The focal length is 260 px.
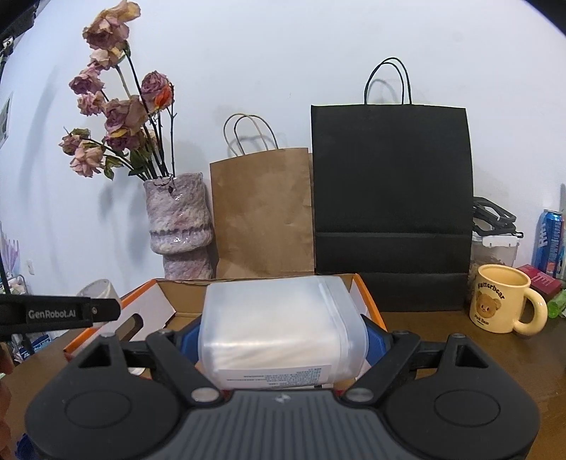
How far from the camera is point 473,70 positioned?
32.3cm

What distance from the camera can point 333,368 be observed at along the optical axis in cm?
9.6

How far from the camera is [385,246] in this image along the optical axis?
376 mm

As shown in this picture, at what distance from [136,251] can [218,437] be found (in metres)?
0.745

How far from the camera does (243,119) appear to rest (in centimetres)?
48.4

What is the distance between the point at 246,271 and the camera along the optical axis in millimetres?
498

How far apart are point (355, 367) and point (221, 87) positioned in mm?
578

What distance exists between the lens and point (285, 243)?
45.6 cm

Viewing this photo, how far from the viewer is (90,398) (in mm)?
43

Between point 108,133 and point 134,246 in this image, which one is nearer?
point 108,133

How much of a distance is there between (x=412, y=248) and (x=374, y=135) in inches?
7.01

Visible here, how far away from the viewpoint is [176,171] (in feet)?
1.820

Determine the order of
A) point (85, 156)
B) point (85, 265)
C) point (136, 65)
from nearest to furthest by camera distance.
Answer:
point (85, 156) < point (136, 65) < point (85, 265)

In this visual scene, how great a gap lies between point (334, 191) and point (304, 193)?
0.074 m

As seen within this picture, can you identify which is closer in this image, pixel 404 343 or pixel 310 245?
pixel 404 343

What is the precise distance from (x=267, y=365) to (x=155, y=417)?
0.176ft

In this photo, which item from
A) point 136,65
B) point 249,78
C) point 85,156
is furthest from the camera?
point 136,65

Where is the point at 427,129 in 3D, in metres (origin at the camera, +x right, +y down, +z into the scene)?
(0.211, -0.185, 0.312)

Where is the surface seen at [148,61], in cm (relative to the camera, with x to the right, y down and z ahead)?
(-36.0, -51.5, 48.4)

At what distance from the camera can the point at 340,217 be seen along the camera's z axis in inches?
15.17

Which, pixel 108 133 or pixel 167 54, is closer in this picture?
pixel 108 133

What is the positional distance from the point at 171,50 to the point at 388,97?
1.738 ft

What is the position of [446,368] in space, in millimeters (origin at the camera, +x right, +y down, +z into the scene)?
(49, 34, 62)
